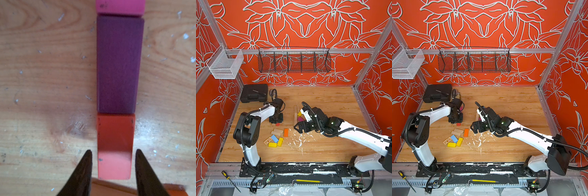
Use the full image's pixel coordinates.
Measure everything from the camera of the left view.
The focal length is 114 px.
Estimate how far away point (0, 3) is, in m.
0.077
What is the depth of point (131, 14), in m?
0.068
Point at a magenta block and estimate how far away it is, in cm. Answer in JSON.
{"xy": [120, 2], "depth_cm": 6.5}
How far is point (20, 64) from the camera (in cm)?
8.9
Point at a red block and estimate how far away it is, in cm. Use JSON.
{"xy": [114, 146], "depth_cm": 8.8}
